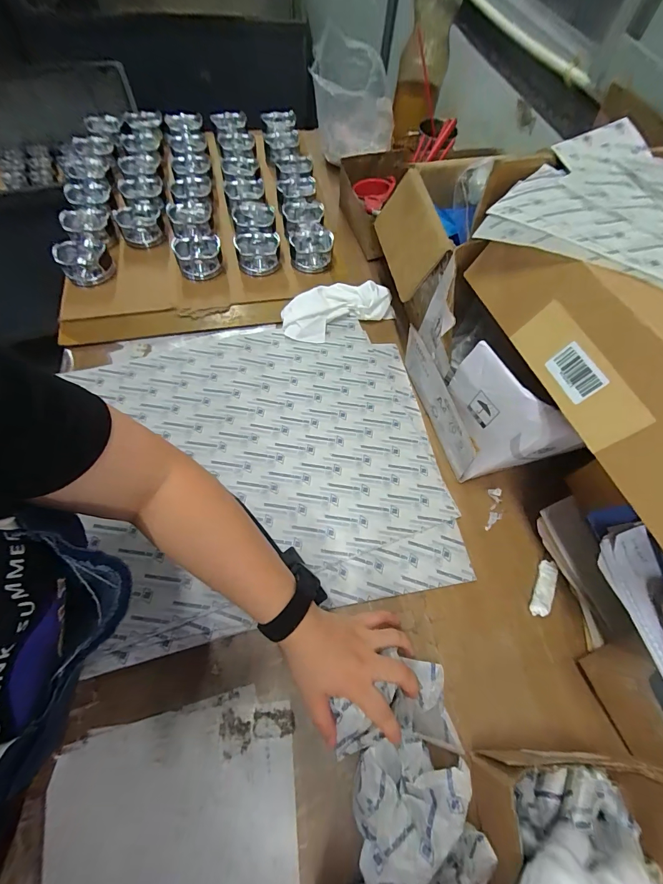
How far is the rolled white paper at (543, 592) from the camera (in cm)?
46.9
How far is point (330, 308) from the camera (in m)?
0.622
